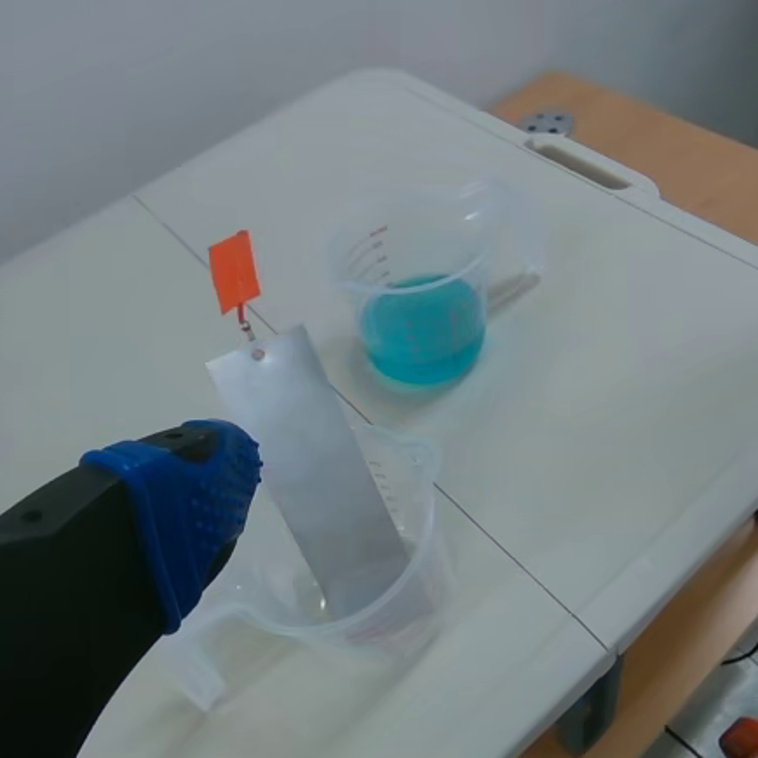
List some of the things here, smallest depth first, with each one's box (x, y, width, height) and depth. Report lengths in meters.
- clear plastic measuring cup: [159, 425, 292, 286], 0.279 m
- orange tag: [209, 230, 52, 84], 0.294 m
- blue liquid: [361, 275, 125, 110], 0.399 m
- clear plastic measuring cup: [329, 181, 215, 204], 0.449 m

